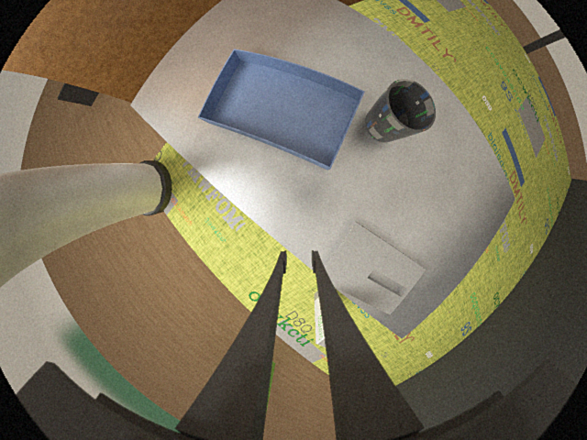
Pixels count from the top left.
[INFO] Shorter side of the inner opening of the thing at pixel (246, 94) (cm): 10.7 cm
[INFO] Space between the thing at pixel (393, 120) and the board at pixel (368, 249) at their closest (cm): 11.4 cm
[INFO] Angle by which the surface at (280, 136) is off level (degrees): 0°
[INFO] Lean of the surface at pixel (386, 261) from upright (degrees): 90°
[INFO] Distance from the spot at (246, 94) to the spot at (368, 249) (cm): 27.4 cm
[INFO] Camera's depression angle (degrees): 78°
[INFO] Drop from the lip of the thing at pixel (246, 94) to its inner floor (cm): 3.2 cm
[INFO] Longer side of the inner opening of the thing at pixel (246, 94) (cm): 18.0 cm
